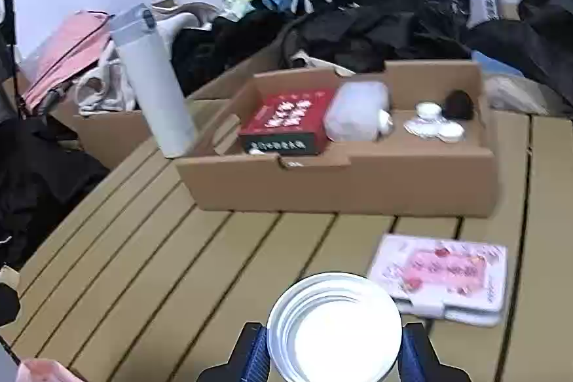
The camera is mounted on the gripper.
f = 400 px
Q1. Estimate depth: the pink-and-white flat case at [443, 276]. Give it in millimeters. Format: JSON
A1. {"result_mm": 289}

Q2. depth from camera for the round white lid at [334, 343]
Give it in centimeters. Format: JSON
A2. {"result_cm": 11.7}

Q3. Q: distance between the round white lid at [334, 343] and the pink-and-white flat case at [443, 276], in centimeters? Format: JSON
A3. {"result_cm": 19.0}

